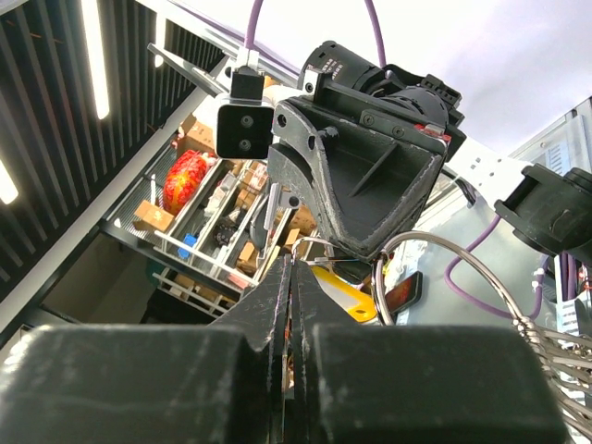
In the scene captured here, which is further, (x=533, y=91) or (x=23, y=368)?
(x=533, y=91)

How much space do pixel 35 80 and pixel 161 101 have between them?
160.9cm

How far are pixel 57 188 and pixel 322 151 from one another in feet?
12.094

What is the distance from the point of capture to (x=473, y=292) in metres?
0.613

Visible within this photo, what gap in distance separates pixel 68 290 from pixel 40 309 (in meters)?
0.358

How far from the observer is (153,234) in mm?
3720

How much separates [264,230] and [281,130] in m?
0.421

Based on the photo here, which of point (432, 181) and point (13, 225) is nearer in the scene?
point (432, 181)

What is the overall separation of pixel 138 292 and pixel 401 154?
4335 mm

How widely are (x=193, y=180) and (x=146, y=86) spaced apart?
1015 mm

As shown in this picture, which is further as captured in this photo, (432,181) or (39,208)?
(39,208)

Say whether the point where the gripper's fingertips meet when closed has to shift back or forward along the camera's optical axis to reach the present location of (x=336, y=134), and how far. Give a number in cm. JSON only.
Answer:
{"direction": "forward", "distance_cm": 5.2}

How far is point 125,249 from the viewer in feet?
13.347

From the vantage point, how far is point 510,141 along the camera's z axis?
27.78 inches

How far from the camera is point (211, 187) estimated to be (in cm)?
394.3

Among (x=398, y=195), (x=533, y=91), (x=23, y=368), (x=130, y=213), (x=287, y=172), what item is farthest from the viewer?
(x=130, y=213)

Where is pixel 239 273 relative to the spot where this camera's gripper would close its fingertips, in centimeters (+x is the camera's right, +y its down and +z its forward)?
(-57.8, 49.7, 346.4)

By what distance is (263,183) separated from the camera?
3.996 metres

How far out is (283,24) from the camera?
0.652 meters

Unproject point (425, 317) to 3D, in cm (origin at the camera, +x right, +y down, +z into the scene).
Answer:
(25.0, 18.7, 70.2)

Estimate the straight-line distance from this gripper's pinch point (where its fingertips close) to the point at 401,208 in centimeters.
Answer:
5.5

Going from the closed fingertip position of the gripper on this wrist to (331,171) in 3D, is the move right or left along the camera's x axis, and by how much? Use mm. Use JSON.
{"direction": "right", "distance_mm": 20}

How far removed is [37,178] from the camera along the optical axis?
2878 millimetres

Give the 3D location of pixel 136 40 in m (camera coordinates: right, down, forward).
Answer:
(-1.353, -1.525, 3.016)

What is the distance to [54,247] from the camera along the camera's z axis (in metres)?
3.490

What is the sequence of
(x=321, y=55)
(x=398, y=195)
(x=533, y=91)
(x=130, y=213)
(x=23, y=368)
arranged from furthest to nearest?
(x=130, y=213)
(x=533, y=91)
(x=321, y=55)
(x=398, y=195)
(x=23, y=368)

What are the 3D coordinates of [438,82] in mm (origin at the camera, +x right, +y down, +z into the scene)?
(121, -119, 309)
